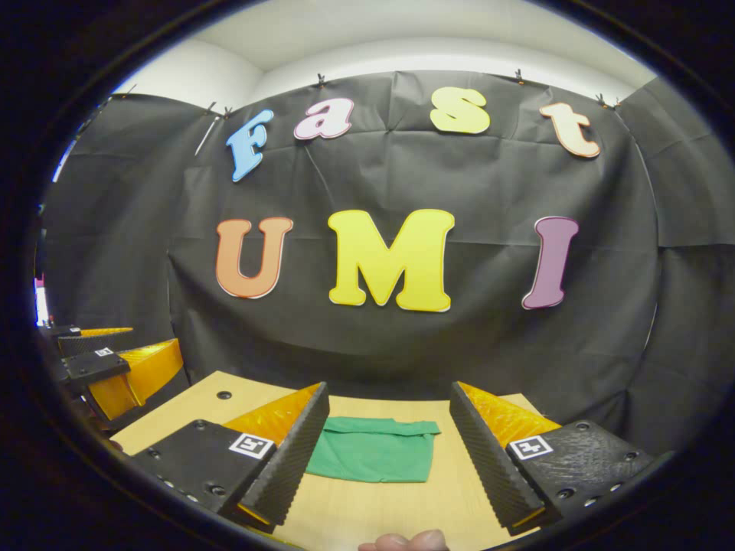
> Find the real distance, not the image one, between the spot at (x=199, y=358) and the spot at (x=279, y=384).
40.1 centimeters
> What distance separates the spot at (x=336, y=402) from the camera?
64.0 centimeters
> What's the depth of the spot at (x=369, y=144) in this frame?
69.0 centimeters
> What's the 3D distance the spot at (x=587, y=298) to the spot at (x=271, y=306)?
100.7 centimeters
